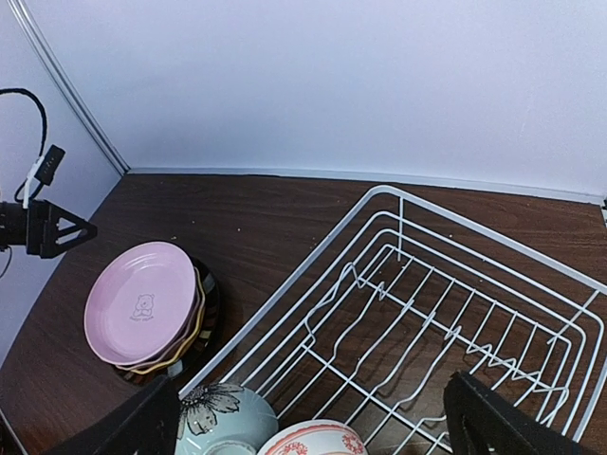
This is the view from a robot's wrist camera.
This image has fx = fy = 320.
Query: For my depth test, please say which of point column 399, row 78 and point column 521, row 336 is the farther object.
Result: point column 399, row 78
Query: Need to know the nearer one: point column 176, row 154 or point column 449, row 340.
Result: point column 449, row 340
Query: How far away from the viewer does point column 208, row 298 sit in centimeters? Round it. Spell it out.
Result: forty-four centimetres
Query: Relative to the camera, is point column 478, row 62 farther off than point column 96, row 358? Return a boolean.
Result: false
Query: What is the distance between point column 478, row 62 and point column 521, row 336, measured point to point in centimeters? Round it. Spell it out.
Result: thirty-five centimetres
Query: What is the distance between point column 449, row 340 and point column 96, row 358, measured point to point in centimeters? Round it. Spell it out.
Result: fifty-four centimetres
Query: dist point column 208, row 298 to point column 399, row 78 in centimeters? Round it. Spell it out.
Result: forty-one centimetres
